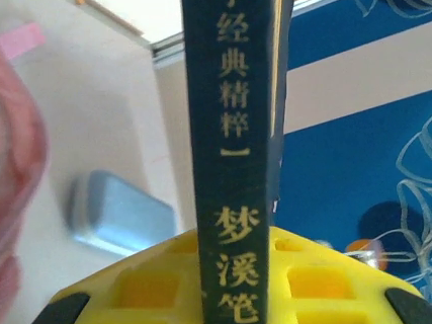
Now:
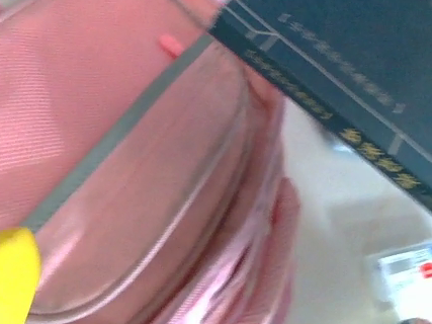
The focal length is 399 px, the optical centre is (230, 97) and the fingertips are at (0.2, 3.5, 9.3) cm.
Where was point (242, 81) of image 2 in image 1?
[4, 147]
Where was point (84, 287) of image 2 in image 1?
out of view
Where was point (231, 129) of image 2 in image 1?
out of view
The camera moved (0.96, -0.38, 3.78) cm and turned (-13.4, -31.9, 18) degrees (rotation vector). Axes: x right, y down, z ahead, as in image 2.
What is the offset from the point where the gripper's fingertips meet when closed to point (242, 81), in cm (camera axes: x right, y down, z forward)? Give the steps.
Same point in image 1: (4, 147)
Lens distortion: small, but the point shifts too little to triangulate reliably
Depth ~ 29.5 cm
Right of the camera = (x - centre x) * depth / focal length = (242 - 230) * 29.5 / 399 = 0.9 cm
Down from the camera = (y - centre y) * depth / focal length = (81 - 97) * 29.5 / 399 = -1.2 cm
From the fingertips = (right, down, depth) - fingertips = (0.9, -1.2, 29.5) - (0.2, 3.5, 9.3) = (0.7, -4.7, 20.2) cm
Would closing now pinch that exact spot? no
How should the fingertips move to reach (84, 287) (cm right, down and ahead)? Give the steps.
Same point in image 1: out of view, so can't triangulate
Depth ~ 18.6 cm
Right of the camera = (x - centre x) * depth / focal length = (84 - 230) * 18.6 / 399 = -6.8 cm
Down from the camera = (y - centre y) * depth / focal length = (287 - 97) * 18.6 / 399 = 8.9 cm
From the fingertips = (right, down, depth) - fingertips = (-6.8, 8.9, 18.6) - (0.2, 3.5, 9.3) = (-7.0, 5.4, 9.3) cm
Would closing now pinch that exact spot? no
